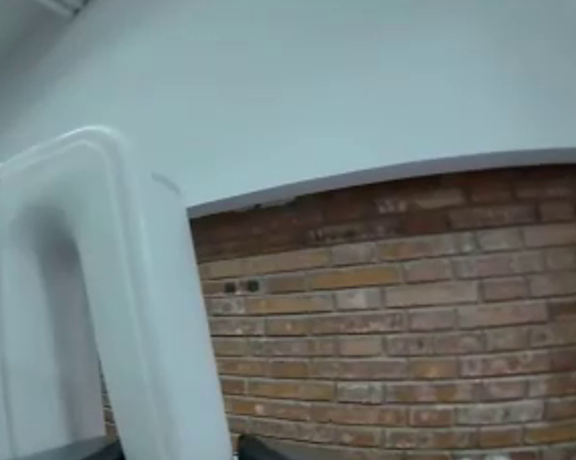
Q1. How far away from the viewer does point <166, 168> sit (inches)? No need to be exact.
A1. 34

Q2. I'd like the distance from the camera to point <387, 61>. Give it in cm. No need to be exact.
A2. 76

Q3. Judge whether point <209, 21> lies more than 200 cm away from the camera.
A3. no

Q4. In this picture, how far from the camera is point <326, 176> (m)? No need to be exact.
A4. 0.74

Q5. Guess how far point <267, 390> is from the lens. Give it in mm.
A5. 772

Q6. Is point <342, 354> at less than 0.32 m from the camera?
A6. no

